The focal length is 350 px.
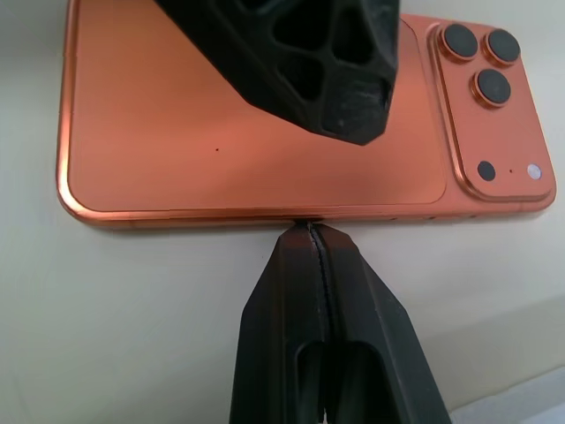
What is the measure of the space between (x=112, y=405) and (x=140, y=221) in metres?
0.046

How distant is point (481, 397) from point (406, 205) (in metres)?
0.061

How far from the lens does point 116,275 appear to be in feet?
0.301

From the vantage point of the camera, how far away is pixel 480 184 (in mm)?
109

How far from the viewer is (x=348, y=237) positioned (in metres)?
0.079

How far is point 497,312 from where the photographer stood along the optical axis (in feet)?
0.367

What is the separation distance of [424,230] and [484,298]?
0.096 feet

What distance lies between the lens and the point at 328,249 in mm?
74

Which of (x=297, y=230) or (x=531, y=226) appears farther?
(x=531, y=226)

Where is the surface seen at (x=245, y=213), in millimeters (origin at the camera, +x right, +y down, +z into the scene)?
(-8, 0, 88)

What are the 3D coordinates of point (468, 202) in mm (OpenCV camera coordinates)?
(61, -3, 110)

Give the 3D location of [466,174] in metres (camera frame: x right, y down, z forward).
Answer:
(0.059, -0.012, 0.109)

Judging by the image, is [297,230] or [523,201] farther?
[523,201]

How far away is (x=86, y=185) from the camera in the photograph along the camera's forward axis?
0.269 feet

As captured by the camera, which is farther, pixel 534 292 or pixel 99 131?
pixel 534 292

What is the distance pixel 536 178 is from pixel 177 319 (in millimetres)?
124

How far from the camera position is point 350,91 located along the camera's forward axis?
60 millimetres

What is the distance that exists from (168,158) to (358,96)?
0.050 m

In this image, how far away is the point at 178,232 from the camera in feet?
0.316

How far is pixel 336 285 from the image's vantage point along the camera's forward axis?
65mm

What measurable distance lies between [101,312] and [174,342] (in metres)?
0.020
